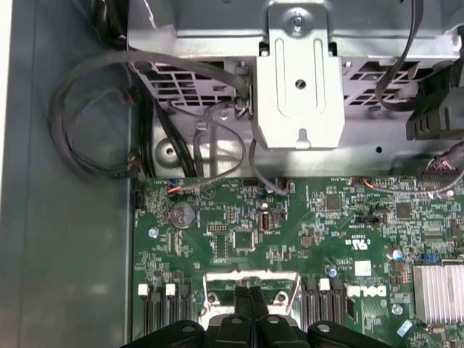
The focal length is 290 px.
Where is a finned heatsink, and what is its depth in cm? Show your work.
Location: (438, 292)
Endpoints: (438, 265), (438, 322)
Apparent span = 322 − 265 = 57 px
Physical span ≈ 4.3 cm
Depth = focal length × physical span / apparent span = 290 × 4.3 / 57 = 21.9 cm
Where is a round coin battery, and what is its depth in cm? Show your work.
Location: (182, 214)
Endpoints: (173, 205), (192, 224)
Apparent span = √((192 − 173)² + (224 − 205)²) = 27 px
Physical span ≈ 2.1 cm
Depth = focal length × physical span / apparent span = 290 × 2.1 / 27 = 22.6 cm
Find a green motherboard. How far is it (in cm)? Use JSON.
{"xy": [304, 240], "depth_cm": 23.1}
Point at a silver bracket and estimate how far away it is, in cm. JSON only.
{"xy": [297, 80], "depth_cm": 16.1}
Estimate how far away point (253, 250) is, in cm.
23.1
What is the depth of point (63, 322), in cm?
13.7
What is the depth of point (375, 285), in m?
0.230
